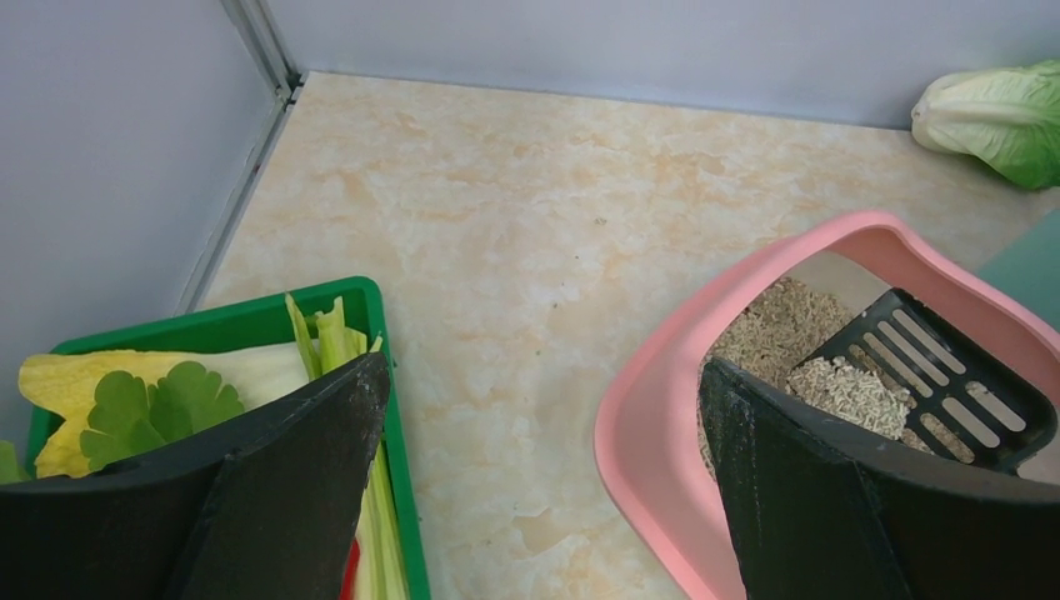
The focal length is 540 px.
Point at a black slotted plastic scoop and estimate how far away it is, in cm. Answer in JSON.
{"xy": [965, 390], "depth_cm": 34.7}
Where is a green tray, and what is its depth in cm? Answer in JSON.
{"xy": [248, 324], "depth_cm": 41.7}
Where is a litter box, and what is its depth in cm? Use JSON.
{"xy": [660, 486], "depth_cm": 30.0}
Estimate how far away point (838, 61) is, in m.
0.560
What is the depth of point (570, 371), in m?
0.458
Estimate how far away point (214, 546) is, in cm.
7.2
